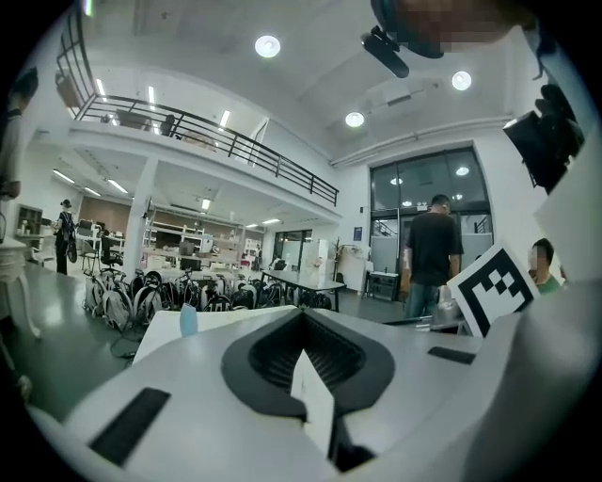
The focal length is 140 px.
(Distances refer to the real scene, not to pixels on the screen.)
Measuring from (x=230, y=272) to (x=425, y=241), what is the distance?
11.358 feet

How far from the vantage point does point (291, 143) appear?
3844 millimetres

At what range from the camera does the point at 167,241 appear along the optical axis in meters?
4.691

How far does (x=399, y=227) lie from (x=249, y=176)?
4114 mm

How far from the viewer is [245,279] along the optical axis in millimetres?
2717

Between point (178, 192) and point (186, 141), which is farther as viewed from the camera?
point (178, 192)

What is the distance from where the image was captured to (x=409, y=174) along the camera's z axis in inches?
137.75

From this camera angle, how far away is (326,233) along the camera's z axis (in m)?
5.125

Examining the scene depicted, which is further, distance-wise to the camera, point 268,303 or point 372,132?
point 372,132

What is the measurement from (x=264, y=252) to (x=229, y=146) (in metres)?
4.288

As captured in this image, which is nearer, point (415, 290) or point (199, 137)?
point (415, 290)

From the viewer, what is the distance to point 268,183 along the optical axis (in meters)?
3.053

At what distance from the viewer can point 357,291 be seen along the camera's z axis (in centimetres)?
393.3

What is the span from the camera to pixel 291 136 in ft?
12.590

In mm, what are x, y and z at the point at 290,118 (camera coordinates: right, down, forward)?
(-313, -3650, 3461)

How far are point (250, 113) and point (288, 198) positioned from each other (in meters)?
3.454

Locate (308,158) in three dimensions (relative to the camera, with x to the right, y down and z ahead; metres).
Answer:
(0.239, -2.665, 4.249)
